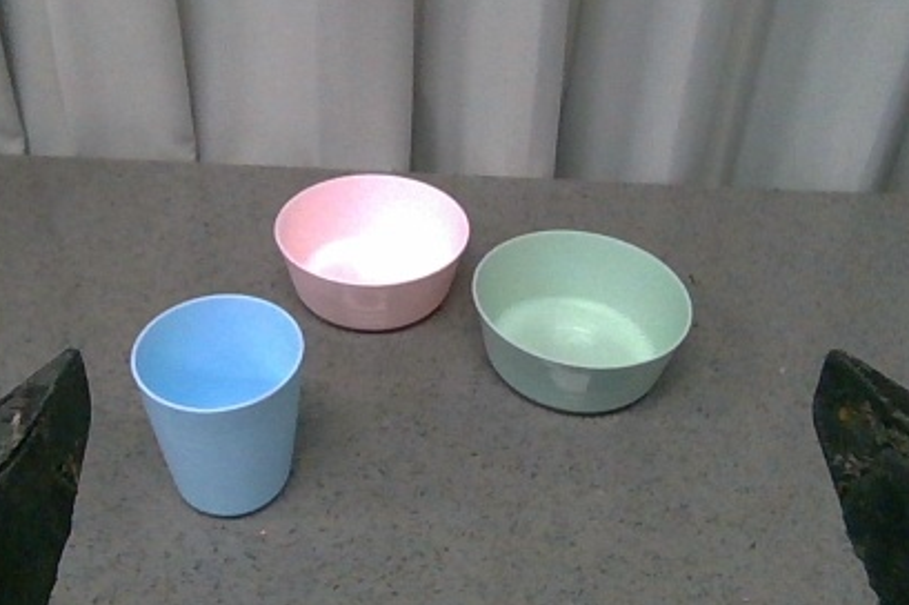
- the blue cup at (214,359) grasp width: 2.6in
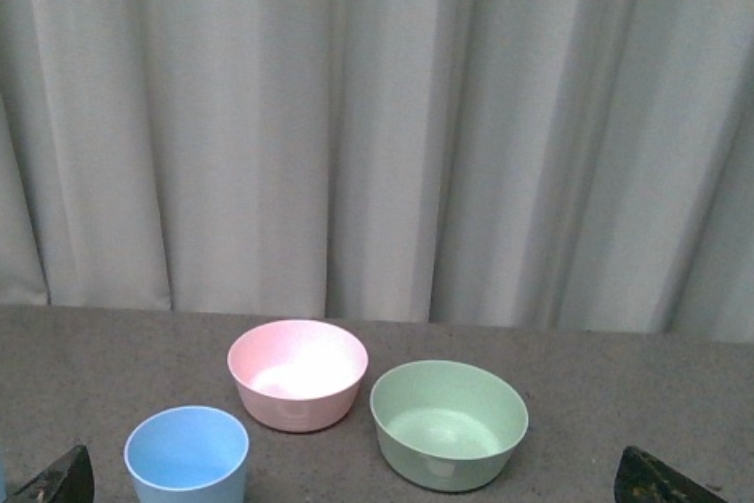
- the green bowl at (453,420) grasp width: 4.6in
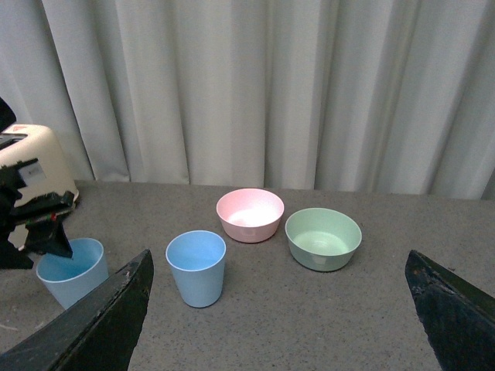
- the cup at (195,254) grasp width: 2.6in
